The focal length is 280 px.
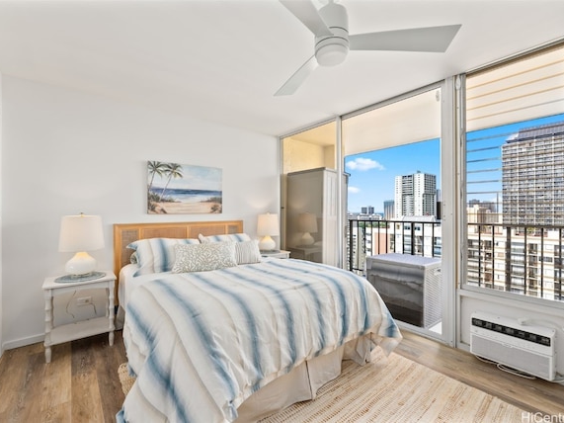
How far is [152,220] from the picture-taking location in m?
3.50

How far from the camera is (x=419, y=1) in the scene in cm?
171

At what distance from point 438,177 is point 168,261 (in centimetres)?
288

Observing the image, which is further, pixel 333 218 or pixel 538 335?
pixel 333 218

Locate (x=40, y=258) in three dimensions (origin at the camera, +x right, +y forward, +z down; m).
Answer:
(-2.36, 2.83, 0.46)

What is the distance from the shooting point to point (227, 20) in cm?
190

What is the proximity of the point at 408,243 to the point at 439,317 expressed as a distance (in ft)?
3.65

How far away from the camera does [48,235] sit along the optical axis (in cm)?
287

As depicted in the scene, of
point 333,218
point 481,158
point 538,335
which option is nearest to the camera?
point 538,335

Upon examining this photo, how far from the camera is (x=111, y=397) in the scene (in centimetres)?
195

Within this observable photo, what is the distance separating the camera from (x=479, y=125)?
8.53 ft

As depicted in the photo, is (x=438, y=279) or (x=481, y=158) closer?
(x=481, y=158)

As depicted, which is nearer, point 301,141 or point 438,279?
point 438,279

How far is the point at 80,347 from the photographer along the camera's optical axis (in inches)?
107

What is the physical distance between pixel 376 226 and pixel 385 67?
245cm

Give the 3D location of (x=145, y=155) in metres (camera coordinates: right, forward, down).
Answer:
(-1.64, 3.45, -0.67)

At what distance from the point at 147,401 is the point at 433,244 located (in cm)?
362

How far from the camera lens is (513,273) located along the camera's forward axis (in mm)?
2382

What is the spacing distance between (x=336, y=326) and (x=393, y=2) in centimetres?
215

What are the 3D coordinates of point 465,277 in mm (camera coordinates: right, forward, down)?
(1711, 2617, 611)

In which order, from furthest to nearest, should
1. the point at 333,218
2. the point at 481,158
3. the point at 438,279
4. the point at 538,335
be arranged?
the point at 333,218
the point at 438,279
the point at 481,158
the point at 538,335

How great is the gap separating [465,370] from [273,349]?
1.69 meters

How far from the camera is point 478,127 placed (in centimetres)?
260
